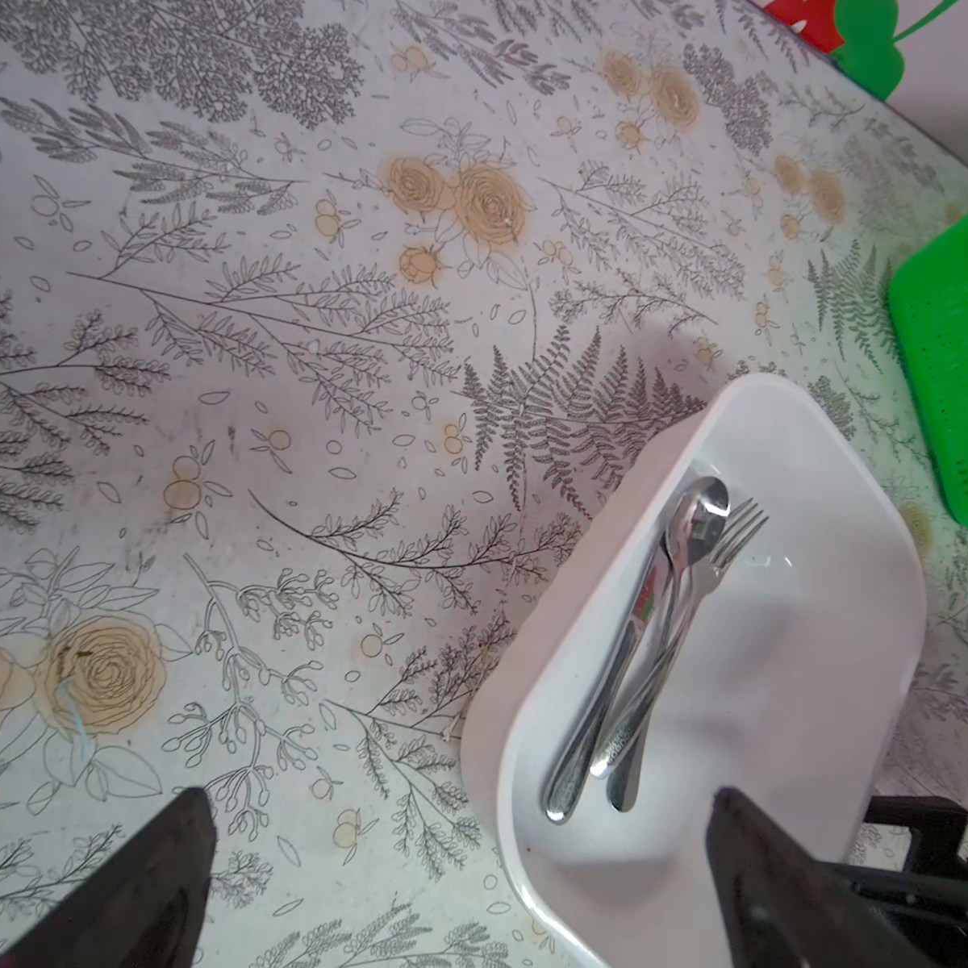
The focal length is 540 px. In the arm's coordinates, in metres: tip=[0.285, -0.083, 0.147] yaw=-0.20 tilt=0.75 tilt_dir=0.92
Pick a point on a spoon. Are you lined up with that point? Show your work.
Spoon: pixel (698, 512)
Spot straight below the gripper: (328, 707)
Offset right in the image ≈ 0.170 m
Offset up in the image ≈ 0.080 m
Image right, in the arm's axes = (cos(yaw), sin(yaw)) = (cos(-0.20), sin(-0.20)) = (0.980, -0.199)
Image up, in the arm's axes = (-sin(yaw), cos(yaw)) = (0.199, 0.980)
Move = offset right · image right + offset up · image up = 0.170 · (0.980, -0.199) + 0.080 · (0.199, 0.980) = (0.183, 0.045) m
New position = tip + move = (0.285, -0.083) + (0.183, 0.045) = (0.468, -0.038) m
Distance to move = √(0.183² + 0.045²) = 0.188 m
Lined up (within 0.02 m)? 0.188 ≥ 0.02, so no
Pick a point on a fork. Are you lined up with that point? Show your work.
Fork: pixel (704, 576)
Spot straight below the gripper: (328, 707)
Offset right in the image ≈ 0.187 m
Offset up in the image ≈ 0.053 m
Image right, in the arm's axes = (cos(yaw), sin(yaw)) = (cos(-0.20), sin(-0.20)) = (0.980, -0.199)
Image up, in the arm's axes = (-sin(yaw), cos(yaw)) = (0.199, 0.980)
Move = offset right · image right + offset up · image up = 0.187 · (0.980, -0.199) + 0.053 · (0.199, 0.980) = (0.194, 0.015) m
New position = tip + move = (0.285, -0.083) + (0.194, 0.015) = (0.479, -0.068) m
Distance to move = √(0.194² + 0.015²) = 0.195 m
Lined up (within 0.02 m)? 0.195 ≥ 0.02, so no
